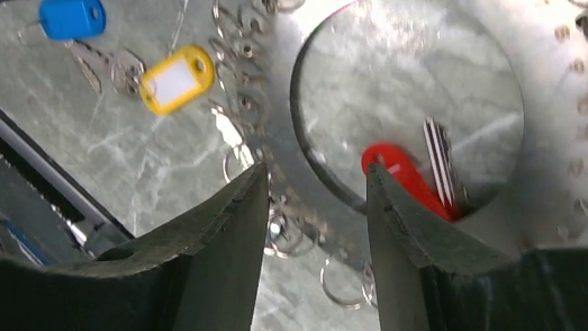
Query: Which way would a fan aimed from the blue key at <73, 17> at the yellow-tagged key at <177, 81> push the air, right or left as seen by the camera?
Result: right
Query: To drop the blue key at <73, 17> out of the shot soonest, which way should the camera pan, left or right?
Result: right
